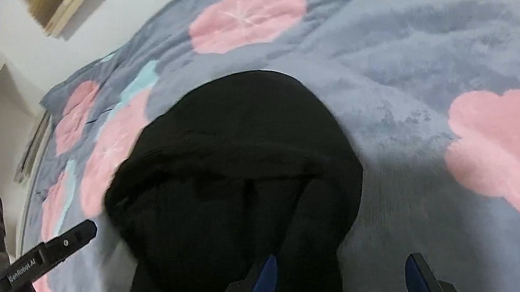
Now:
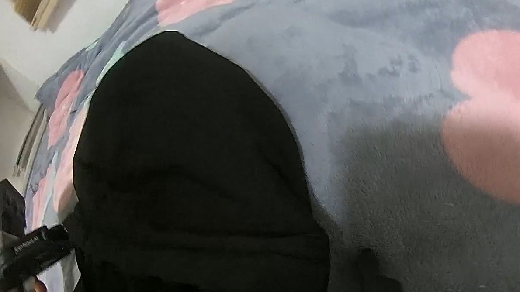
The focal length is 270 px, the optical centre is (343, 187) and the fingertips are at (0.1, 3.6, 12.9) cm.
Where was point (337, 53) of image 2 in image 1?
[378, 105]
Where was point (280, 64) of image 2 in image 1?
[338, 108]
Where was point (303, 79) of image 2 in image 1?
[357, 121]
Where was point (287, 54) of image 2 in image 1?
[343, 101]
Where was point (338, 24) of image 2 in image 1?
[374, 81]
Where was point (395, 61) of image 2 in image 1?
[415, 113]
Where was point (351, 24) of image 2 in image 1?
[382, 82]
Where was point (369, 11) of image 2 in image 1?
[394, 74]
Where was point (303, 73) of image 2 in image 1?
[356, 117]
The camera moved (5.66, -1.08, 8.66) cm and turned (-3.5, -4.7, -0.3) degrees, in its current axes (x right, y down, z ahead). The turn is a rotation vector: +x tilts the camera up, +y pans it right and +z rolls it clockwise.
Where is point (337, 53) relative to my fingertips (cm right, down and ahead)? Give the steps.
Same point in image 1: (378, 105)
Lens distortion: large, but it has little effect on this depth
With the camera's turn undone = (378, 105) rotated by (3.5, 4.7, 0.3) degrees = (402, 86)
Shift in x = 402 - 337 = 65 px
Pixels from centre = 402 - 343 = 59 px
Depth = (focal length * move right - pixels from centre * move ahead) / shift = (270 * 5.66 - 59 * 8.66) / 65 = (1528.2 - 510.94) / 65 = 1017.26 / 65 = 15.7 cm
Right of the camera: about -0.4 cm
Down from the camera: about -8.5 cm
Offset = (right, down, depth) - fingertips = (-0.4, -8.5, 15.7) - (0.1, 3.6, 12.9) = (-0.5, -12.1, 2.8) cm
If I closed now, would that point be between the fingertips? no
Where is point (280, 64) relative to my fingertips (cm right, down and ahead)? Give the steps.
Same point in image 1: (338, 108)
Lens distortion: too large to triangulate
Depth: about 16.2 cm
Right of the camera: about -4.2 cm
Down from the camera: about -8.2 cm
Offset = (right, down, depth) - fingertips = (-4.2, -8.2, 16.2) - (0.1, 3.6, 12.9) = (-4.3, -11.8, 3.3) cm
If I closed now, would that point be between the fingertips? no
